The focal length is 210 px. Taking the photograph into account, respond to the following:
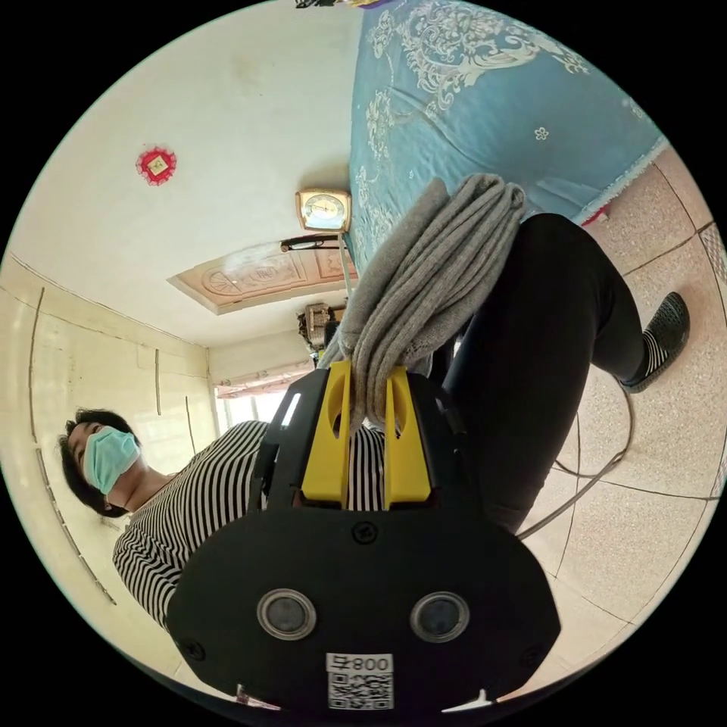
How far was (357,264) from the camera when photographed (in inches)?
51.51

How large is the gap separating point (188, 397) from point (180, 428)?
525 mm

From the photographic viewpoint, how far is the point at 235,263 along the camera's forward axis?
1.570 meters

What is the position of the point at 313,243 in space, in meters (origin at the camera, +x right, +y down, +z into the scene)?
(-0.421, -1.015, 1.514)

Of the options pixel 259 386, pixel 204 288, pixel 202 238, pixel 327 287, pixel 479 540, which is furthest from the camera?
pixel 259 386

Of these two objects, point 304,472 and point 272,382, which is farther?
point 272,382

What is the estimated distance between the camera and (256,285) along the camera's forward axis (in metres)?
2.041

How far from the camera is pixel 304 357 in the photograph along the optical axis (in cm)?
330.3

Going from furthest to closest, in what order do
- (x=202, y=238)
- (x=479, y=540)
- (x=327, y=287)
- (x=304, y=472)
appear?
(x=327, y=287) > (x=202, y=238) > (x=304, y=472) > (x=479, y=540)

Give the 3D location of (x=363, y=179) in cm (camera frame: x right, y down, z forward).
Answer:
(-0.5, -83.2, 71.0)

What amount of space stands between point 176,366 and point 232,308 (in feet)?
4.246

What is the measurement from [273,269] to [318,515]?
89.21 inches

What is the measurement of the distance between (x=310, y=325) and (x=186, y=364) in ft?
6.974

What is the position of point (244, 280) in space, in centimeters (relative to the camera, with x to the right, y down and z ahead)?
(-125.2, -91.8, 188.7)

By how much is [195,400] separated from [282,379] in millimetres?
1516

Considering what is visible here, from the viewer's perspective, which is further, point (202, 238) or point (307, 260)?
point (307, 260)

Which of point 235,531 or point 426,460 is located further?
point 426,460

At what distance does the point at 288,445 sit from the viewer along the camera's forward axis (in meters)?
0.071

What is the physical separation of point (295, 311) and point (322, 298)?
0.480 metres

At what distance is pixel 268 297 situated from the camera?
2.316 m

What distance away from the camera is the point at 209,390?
3094 mm

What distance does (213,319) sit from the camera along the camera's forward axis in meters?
2.343

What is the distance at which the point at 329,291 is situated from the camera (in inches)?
95.40
